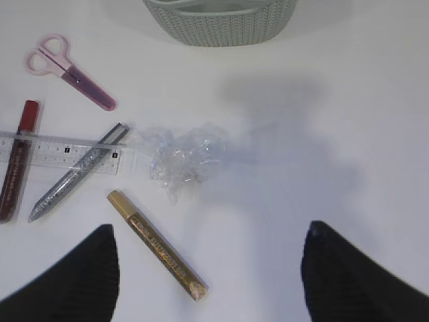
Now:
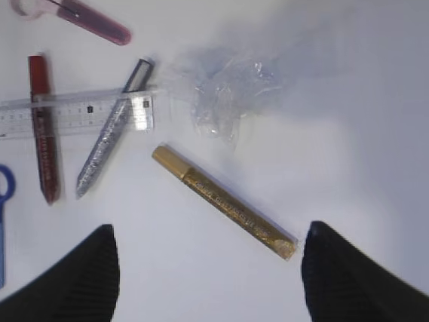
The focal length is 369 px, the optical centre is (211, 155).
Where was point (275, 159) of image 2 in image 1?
[204, 217]
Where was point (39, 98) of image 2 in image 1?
[23, 133]
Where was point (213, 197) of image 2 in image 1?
[149, 238]
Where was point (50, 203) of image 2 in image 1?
[1, 223]
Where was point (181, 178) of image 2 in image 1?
[126, 218]
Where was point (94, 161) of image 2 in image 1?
[56, 191]
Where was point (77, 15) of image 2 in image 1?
[78, 81]
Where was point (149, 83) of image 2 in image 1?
[121, 142]
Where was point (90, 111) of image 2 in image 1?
[66, 151]
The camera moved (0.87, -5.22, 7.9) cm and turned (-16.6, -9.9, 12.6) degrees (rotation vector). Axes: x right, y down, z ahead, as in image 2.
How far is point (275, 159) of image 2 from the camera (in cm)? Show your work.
Match in image 1: (204, 217)
Lens distortion: small
Without the rotation = (204, 217) rotated by (16.6, 9.9, -12.6) degrees = (270, 103)
Shift in y = 103 - 159 = -56 px
Pixels from centre = 103 - 155 = -52 px
Depth = (focal length * move down - pixels from centre * move ahead) / shift = (369 * (-5.22) - (-52) * 7.9) / (-56) = (-1926.18 - (-410.8)) / (-56) = -1515.38 / (-56) = 27.1 cm
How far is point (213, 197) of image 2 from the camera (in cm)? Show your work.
Match in image 1: (149, 238)
Lens distortion: small
Without the rotation = (149, 238) rotated by (16.6, 9.9, -12.6) degrees = (221, 134)
Shift in y = 134 - 197 = -63 px
Pixels from centre = 134 - 155 = -21 px
Depth = (focal length * move down - pixels from centre * move ahead) / shift = (369 * (-5.22) - (-21) * 7.9) / (-63) = (-1926.18 - (-165.9)) / (-63) = -1760.28 / (-63) = 27.9 cm
